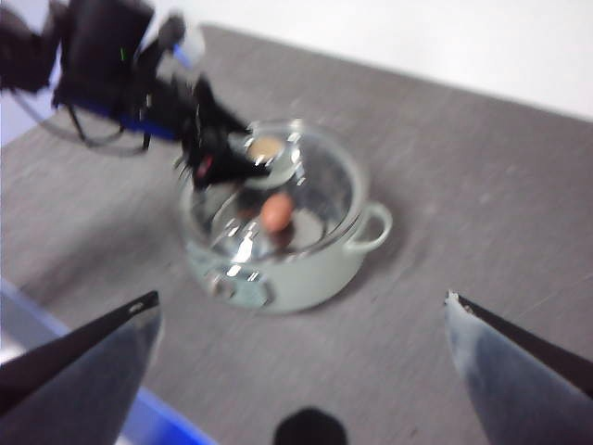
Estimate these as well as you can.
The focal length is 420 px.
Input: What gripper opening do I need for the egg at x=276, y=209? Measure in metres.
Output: 0.041 metres
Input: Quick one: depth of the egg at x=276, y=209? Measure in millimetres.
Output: 551 millimetres
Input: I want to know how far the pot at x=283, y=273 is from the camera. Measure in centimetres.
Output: 45.7 centimetres
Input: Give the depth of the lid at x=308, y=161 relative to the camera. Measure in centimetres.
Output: 58.4 centimetres
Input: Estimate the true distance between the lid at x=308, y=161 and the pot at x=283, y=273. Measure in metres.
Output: 0.191 metres
